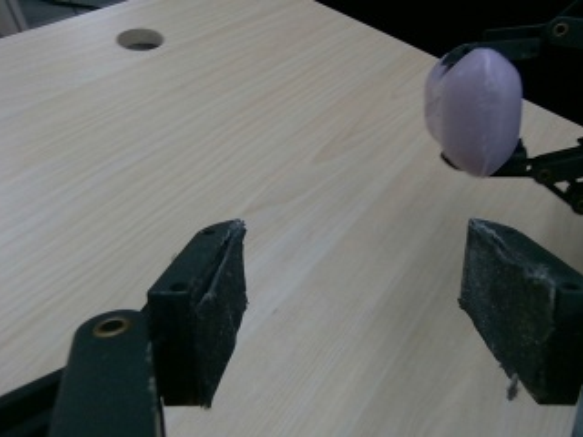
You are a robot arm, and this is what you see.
the spot at (409, 173) depth (from camera) (cm)	35.3
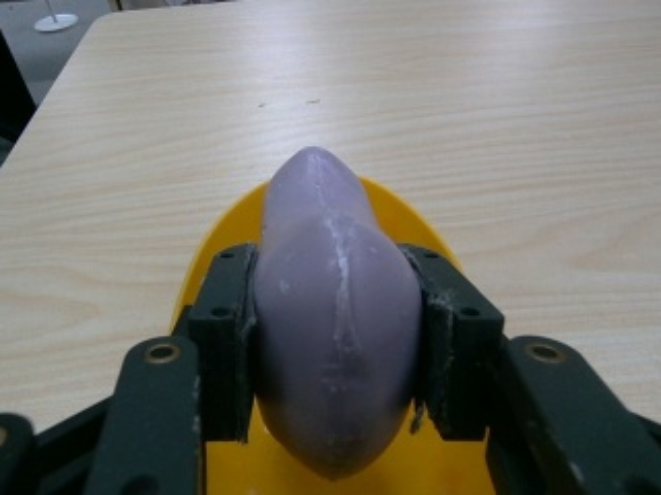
the spot at (443, 275) depth (from camera) (cm)	9.0
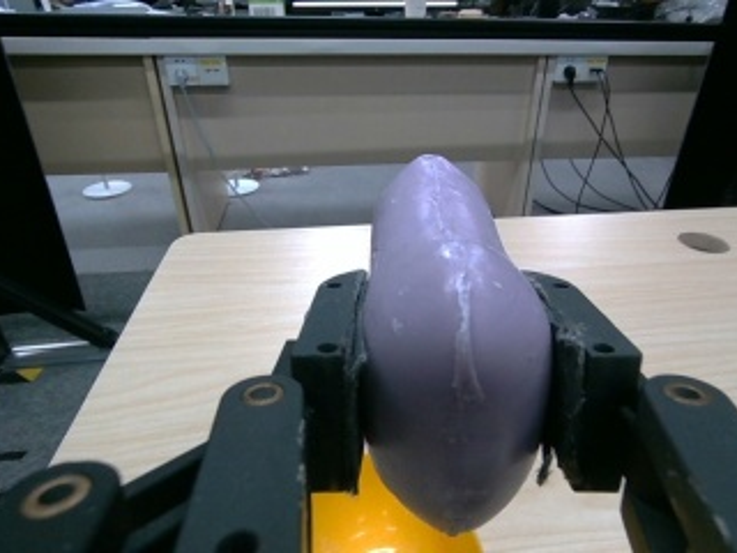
the spot at (602, 508) depth (from camera) (cm)	24.4
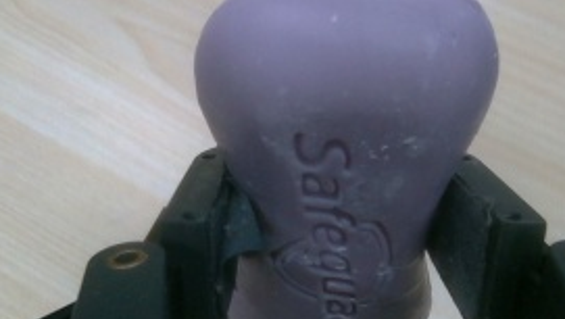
the spot at (63, 80) depth (from camera) (cm)	21.4
